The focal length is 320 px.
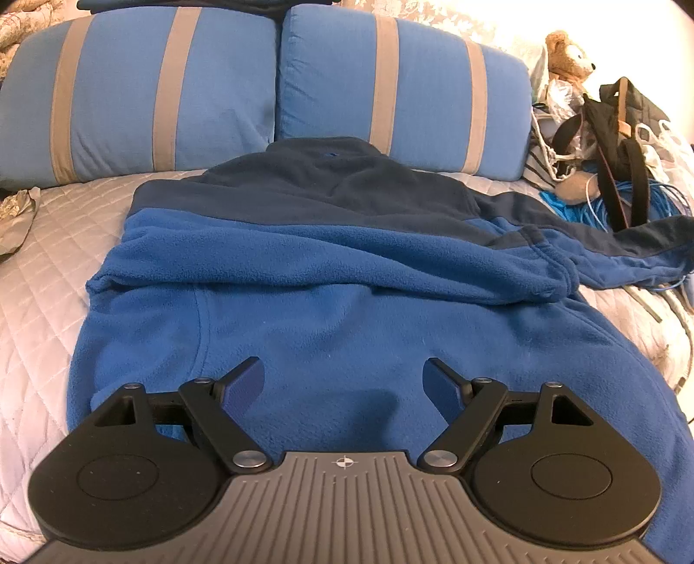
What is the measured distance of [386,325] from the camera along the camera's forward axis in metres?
0.245

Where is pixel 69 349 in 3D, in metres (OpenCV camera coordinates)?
(-0.224, 0.047, 0.190)

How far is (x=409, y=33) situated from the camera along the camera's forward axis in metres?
0.463

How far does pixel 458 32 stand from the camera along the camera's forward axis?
0.558 metres

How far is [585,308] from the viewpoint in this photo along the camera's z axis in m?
0.279

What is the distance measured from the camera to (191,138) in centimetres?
43.7

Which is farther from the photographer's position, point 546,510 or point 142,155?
point 142,155

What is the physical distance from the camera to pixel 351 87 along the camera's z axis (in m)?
0.481

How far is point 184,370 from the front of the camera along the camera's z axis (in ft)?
0.583

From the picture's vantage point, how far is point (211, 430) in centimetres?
6.7

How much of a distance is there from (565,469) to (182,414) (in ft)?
0.326

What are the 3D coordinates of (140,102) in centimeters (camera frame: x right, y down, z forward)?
(-31.9, -29.5, 37.0)

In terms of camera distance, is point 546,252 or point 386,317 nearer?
point 386,317

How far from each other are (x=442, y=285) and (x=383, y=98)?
40.5 cm

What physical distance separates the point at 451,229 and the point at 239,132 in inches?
14.22

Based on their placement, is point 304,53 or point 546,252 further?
point 304,53

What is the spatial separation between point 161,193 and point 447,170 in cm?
52.2

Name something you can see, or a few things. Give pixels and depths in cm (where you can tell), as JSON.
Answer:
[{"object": "teddy bear", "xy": [566, 52]}, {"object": "blue fleece jacket", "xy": [330, 313], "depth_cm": 23.7}]
